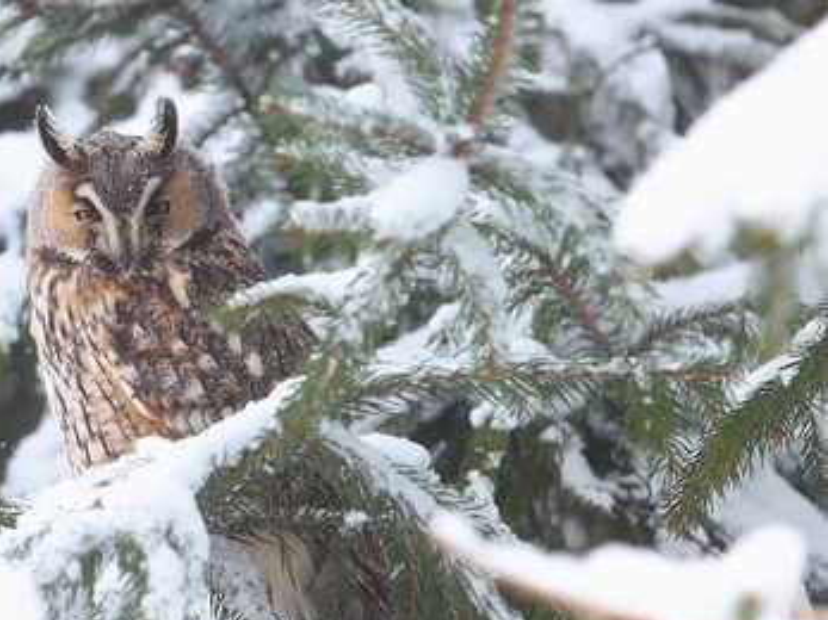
<question>Is it the spot at pixel (x=736, y=397) or the owl at (x=141, y=292) that's farther from the camera?</question>
<answer>owl at (x=141, y=292)</answer>
<question>Which is closer to the camera if you compare the spot at pixel (x=755, y=513) and the spot at pixel (x=192, y=287)?</question>
<answer>spot at pixel (x=755, y=513)</answer>
<question>How far from the camera would you say the spot at pixel (x=731, y=416) is? (in inches)</question>
<answer>38.0</answer>
<question>Could you work out the distance between the spot at pixel (x=192, y=287) and the owl at (x=141, y=292)? (in inches)</question>
<answer>1.0</answer>
<question>How far off is the spot at pixel (x=731, y=416) from the spot at pixel (x=755, y=513)? (in inches)</question>
<answer>6.1</answer>
